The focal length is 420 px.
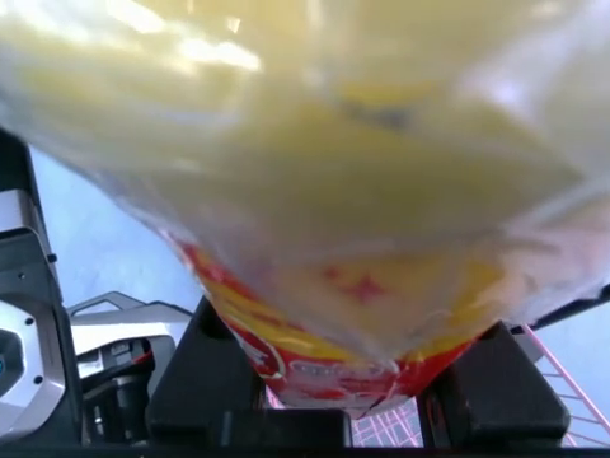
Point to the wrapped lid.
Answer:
(337, 191)

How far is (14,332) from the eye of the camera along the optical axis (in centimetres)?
41.6

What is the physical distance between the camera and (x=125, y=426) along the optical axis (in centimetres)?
88.1

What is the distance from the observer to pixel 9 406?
0.391 metres

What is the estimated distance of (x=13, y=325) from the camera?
41.9 cm

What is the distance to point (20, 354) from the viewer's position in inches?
16.21
